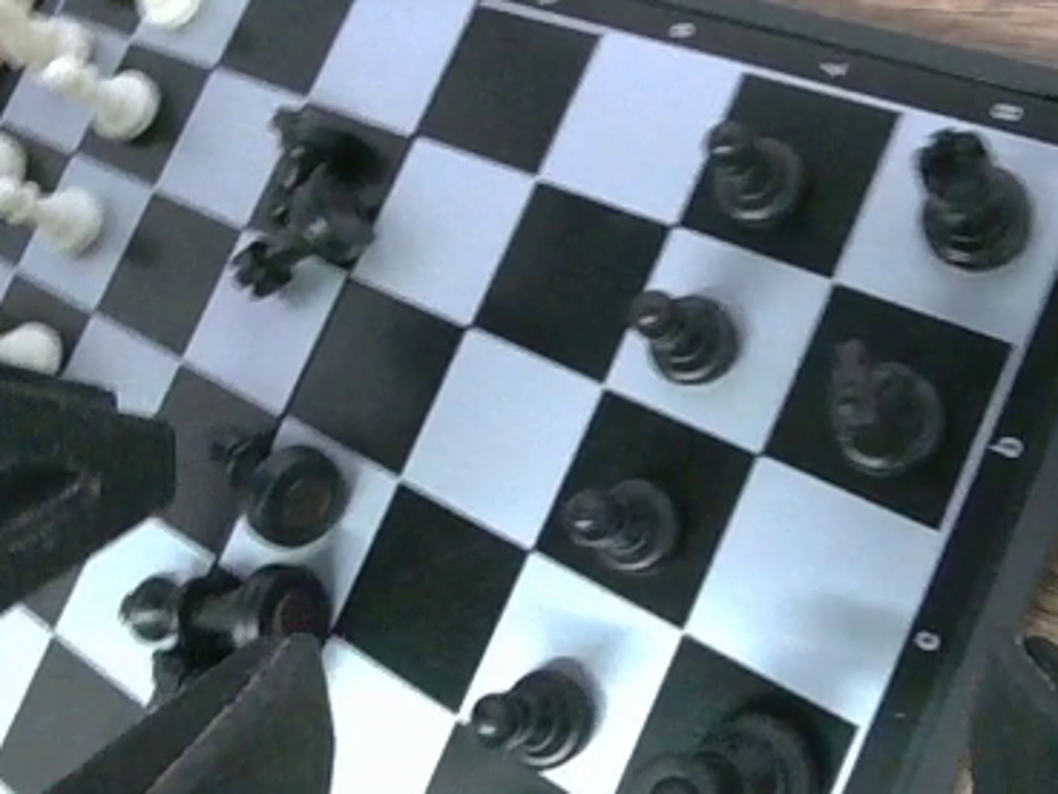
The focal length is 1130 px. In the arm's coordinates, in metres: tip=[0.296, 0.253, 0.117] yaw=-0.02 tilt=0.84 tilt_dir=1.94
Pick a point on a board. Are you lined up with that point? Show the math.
Board: pixel (536, 96)
Where the gripper would land if it went straight down: (870, 692)
Gap right in the image ≈ -0.058 m
Gap up in the image ≈ 0.112 m
Image right, in the arm's axes = (cos(yaw), sin(yaw)) = (cos(-0.02), sin(-0.02)) = (1.000, -0.020)
Image up, in the arm's axes = (-sin(yaw), cos(yaw)) = (0.020, 1.000)
Move = gap right × image right + gap up × image up = -0.058 × (1.000, -0.020) + 0.112 × (0.020, 1.000) = (-0.056, 0.113) m
New position = tip + move = (0.296, 0.253) + (-0.056, 0.113) = (0.240, 0.366) m
Distance to move = √((-0.056)² + 0.113²) = 0.126 m
Lined up (within 0.02 m)? 0.126 ≥ 0.02, so no
